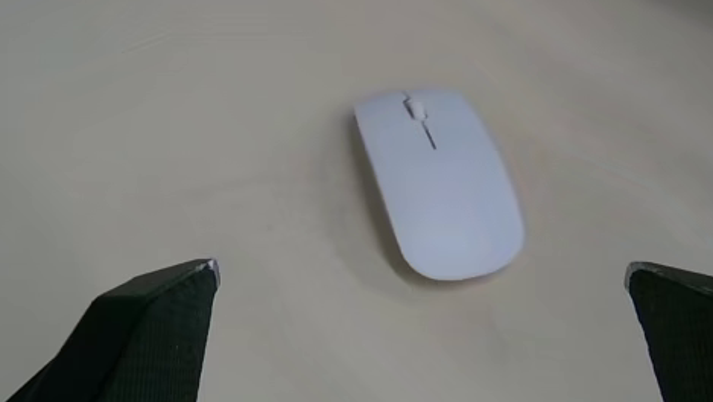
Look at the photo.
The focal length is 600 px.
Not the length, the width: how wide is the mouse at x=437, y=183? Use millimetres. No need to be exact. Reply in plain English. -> From the image, the width of the mouse at x=437, y=183 is estimated at 57 millimeters.
